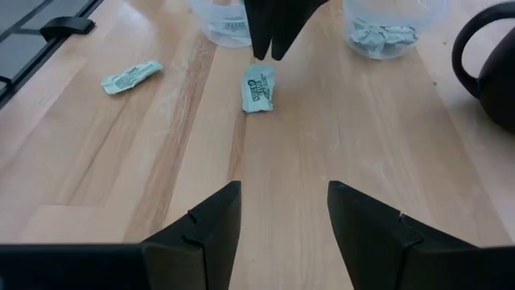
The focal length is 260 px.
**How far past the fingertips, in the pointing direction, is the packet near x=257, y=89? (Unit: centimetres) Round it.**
16 cm

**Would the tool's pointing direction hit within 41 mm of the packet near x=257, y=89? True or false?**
True

